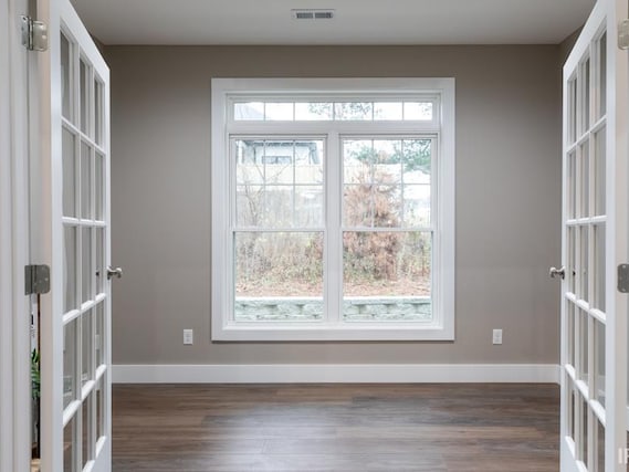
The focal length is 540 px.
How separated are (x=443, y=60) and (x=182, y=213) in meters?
2.33

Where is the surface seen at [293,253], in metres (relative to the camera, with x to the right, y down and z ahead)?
(-0.17, 0.14, 4.30)

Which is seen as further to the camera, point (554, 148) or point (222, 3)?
point (554, 148)

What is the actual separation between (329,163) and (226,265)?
1142 millimetres

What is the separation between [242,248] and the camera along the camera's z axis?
431cm

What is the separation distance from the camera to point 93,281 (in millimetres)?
2257

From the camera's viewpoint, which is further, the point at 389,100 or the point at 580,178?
the point at 389,100

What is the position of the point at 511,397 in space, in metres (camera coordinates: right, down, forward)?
(1.38, 1.13, 3.77)

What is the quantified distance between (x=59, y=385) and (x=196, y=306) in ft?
8.14

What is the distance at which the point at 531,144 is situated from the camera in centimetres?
414

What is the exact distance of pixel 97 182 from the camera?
93.1 inches

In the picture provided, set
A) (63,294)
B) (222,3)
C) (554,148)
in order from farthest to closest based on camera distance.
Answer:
(554,148) > (222,3) > (63,294)

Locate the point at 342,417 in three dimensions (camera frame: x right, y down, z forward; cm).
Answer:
(17, 114, 338)

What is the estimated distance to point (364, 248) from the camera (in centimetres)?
429

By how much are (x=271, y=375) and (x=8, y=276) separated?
2.84 metres

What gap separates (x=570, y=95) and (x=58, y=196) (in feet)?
6.87

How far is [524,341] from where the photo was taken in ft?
13.6

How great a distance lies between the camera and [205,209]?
4.20m

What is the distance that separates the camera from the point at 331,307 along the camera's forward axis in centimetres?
427

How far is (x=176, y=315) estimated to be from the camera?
421cm

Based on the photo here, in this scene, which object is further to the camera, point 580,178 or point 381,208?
point 381,208

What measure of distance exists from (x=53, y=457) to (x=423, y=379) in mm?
2974

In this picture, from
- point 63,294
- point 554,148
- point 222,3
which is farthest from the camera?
point 554,148
